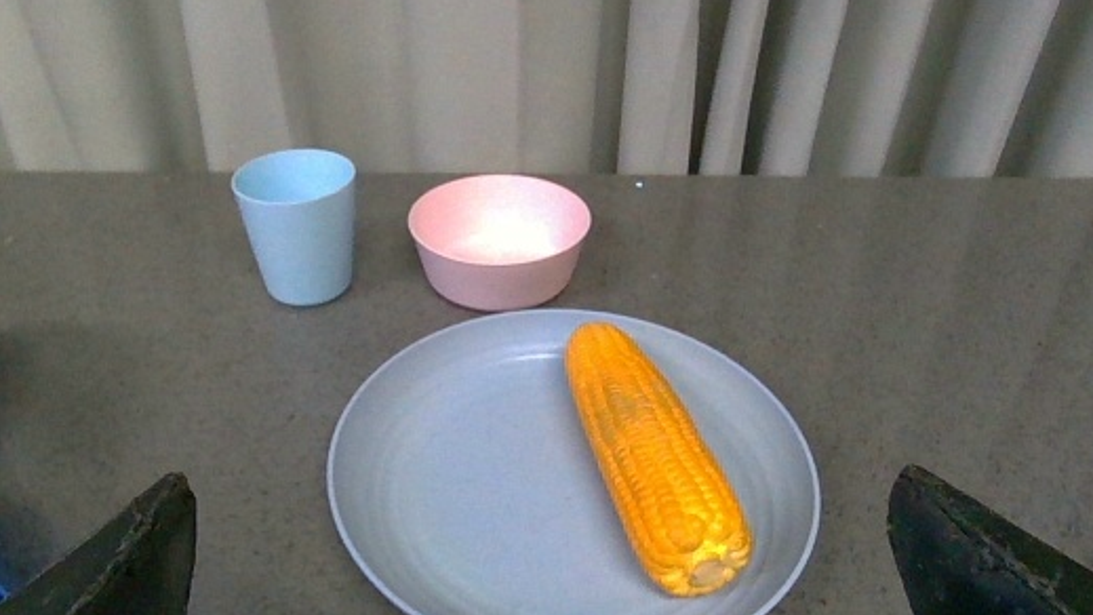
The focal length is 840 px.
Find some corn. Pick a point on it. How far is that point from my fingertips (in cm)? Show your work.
Where the fingertips would meet: at (535, 492), depth ≈ 10.0 cm
Corn: at (677, 506), depth ≈ 33.9 cm
Ahead = object depth - fingertip depth = 33.9 - 10.0 = 23.9 cm
Right of the fingertips ≈ 7.6 cm
Down from the fingertips ≈ 5.9 cm
Straight-line distance = √(ahead² + right² + down²) = √(23.9² + 7.6² + 5.9²) = 25.8 cm
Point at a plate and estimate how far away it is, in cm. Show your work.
Pixel: (472, 510)
Edge pixels: (329, 491), (818, 491)
Size in pixels = 818 - 329 = 489 px
True size ≈ 22.0 cm
Depth = focal length × true size / size in pixels = 840 × 22.0 / 489 = 37.8 cm
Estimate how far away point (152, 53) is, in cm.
70.2
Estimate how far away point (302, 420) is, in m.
0.46
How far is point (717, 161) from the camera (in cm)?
70.2
